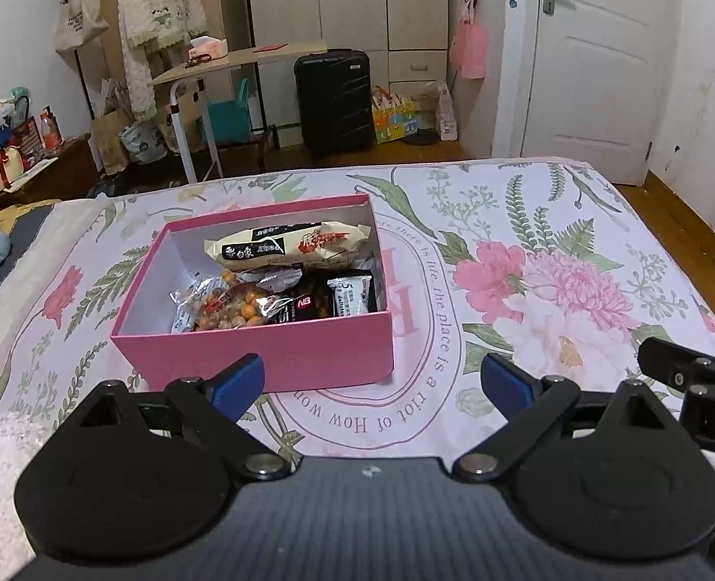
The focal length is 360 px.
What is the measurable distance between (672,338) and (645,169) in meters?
1.751

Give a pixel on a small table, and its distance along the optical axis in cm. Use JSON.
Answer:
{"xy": [237, 61], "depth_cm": 93.0}

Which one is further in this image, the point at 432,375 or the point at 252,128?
the point at 252,128

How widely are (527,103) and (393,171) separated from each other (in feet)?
3.423

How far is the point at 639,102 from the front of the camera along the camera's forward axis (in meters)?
1.214

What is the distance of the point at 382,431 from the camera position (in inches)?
13.61

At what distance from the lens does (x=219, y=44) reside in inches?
39.66

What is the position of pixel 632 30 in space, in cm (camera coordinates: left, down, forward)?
(-124.2, -116.1, 95.4)

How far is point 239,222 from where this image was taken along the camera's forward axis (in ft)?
1.524

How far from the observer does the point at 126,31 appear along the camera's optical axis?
97.0 centimetres

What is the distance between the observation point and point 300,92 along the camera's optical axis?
5.139 feet

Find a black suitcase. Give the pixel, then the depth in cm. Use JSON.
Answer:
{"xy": [335, 101], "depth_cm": 161.1}

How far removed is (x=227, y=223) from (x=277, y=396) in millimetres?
238

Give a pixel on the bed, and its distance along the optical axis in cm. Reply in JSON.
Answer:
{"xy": [534, 205], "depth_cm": 60.1}

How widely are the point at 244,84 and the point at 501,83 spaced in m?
1.186

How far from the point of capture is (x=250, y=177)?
2.469 feet

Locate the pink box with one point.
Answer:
(266, 356)

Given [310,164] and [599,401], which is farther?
[310,164]

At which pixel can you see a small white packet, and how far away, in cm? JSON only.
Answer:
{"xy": [349, 293], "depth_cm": 38.5}

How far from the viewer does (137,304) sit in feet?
1.213

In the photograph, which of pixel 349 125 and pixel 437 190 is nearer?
pixel 437 190

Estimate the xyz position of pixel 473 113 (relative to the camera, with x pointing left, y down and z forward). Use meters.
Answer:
(-0.576, -0.883, 1.608)

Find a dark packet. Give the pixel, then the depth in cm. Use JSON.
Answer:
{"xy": [311, 303], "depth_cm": 40.4}
